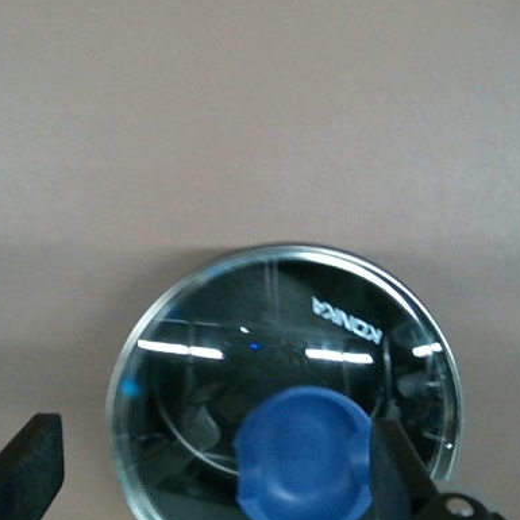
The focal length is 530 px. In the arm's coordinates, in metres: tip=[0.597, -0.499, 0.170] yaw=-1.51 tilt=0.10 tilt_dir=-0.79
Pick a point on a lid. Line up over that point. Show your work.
Lid: pixel (219, 366)
Going straight down, the gripper lands at: (215, 365)
Gap right in the image ~ 0.003 m
Gap up in the image ~ 0.000 m
Image right, in the arm's axes = (cos(yaw), sin(yaw)) = (cos(-1.51), sin(-1.51)) = (0.061, -0.998)
Image up, in the arm's axes = (-sin(yaw), cos(yaw)) = (0.998, 0.061)
Move = gap right * image right + gap up * image up = 0.003 * (0.061, -0.998) + 0.000 * (0.998, 0.061) = (0.000, -0.003) m
New position = tip + move = (0.597, -0.499) + (0.000, -0.003) = (0.597, -0.502) m
Distance to move = sqrt(0.000**2 + (-0.003)**2) = 0.003 m
Lined up before moving (within 0.02 m)? 0.003 < 0.02, so yes
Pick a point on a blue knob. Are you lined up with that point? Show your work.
Blue knob: pixel (305, 463)
Going straight down, the gripper lands at: (215, 365)
Gap right in the image ~ 0.036 m
Gap up in the image ~ -0.024 m
Image right, in the arm's axes = (cos(yaw), sin(yaw)) = (cos(-1.51), sin(-1.51)) = (0.061, -0.998)
Image up, in the arm's axes = (-sin(yaw), cos(yaw)) = (0.998, 0.061)
Move = gap right * image right + gap up * image up = 0.036 * (0.061, -0.998) + (-0.024) * (0.998, 0.061) = (-0.022, -0.037) m
New position = tip + move = (0.597, -0.499) + (-0.022, -0.037) = (0.575, -0.536) m
Distance to move = sqrt((-0.022)**2 + (-0.037)**2) = 0.043 m
Lined up (within 0.02 m)? 0.043 >= 0.02, so no
